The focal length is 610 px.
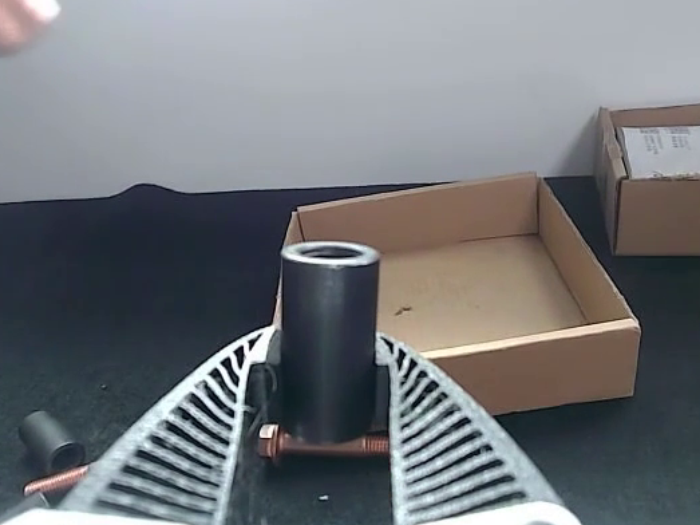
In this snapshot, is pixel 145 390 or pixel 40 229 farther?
pixel 40 229

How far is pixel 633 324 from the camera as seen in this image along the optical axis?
24.9 centimetres

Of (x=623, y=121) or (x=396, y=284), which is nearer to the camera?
(x=396, y=284)

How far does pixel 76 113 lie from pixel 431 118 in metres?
0.29

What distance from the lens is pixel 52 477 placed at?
28.1 cm

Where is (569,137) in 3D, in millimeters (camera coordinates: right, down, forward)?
(154, -88, 428)

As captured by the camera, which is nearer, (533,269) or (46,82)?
(533,269)

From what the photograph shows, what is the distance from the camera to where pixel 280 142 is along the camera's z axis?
47.5 cm

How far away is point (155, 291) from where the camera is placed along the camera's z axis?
0.40 metres

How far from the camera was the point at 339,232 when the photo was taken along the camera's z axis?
0.39 meters

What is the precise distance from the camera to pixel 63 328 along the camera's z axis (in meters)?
0.38

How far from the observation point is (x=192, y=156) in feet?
1.63

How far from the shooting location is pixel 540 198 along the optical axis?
0.37 meters

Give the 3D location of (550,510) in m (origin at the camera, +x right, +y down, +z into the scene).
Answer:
(0.027, 0.034, 0.084)

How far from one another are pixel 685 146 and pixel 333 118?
23.4 centimetres

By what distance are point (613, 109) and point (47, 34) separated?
41.9 cm

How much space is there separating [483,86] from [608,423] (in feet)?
0.80

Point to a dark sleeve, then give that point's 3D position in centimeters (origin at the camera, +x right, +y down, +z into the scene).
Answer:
[328,335], at (-0.4, 1.4, 11.3)
